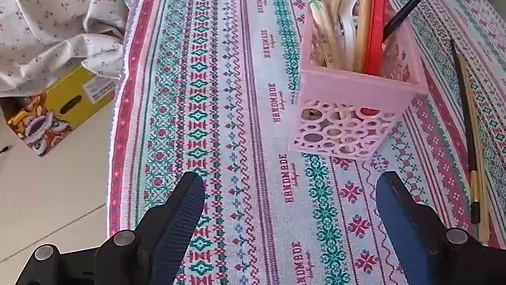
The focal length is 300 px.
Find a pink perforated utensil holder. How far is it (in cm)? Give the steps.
Position in the image: (345, 111)
Opposite edges: (299, 81), (418, 94)
Apparent size = sqrt((418 - 299)**2 + (94 - 81)**2) = 120 px
Physical size ~ 7.2 cm
Distance from the camera = focal length * physical size / apparent size = 300 * 7.2 / 120 = 18.0 cm
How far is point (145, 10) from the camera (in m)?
0.314
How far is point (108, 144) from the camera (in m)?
0.536
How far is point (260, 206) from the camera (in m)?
0.212
